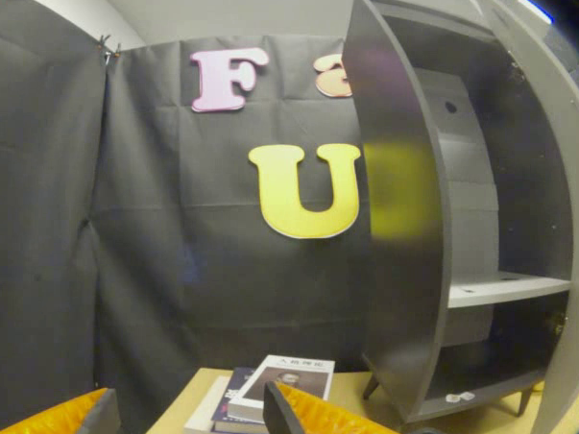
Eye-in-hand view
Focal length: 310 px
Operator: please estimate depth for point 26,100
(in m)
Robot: about 0.530 m
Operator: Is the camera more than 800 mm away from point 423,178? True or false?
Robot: false
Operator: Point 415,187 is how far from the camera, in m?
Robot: about 0.463 m
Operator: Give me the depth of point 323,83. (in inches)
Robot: about 39.0 in
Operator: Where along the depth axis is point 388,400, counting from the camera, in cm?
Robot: about 60.7 cm
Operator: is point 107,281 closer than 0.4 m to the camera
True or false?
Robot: false
